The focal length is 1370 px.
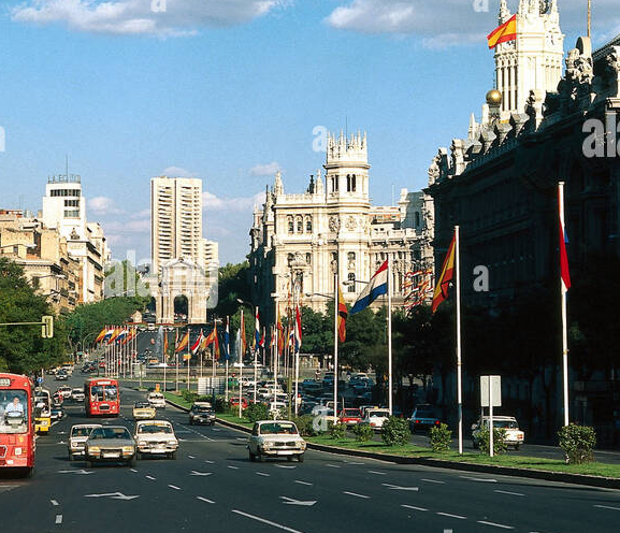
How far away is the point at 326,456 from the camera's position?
196 ft

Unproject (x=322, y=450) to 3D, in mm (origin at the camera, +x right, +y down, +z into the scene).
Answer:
(610, 8848, 65687)

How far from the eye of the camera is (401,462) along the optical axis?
176ft

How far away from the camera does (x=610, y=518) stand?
26797 mm

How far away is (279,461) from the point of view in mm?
52525

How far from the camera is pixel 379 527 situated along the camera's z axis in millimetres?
24501

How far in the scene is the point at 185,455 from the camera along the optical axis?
192ft

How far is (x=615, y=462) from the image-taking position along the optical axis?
49451 millimetres

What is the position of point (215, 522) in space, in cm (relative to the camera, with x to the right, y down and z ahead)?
(-176, 479, 2533)

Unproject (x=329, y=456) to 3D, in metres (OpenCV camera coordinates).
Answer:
(0.83, 8.28, 59.76)

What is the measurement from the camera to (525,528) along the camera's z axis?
79.3 ft

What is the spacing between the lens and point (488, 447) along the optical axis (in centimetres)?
5190
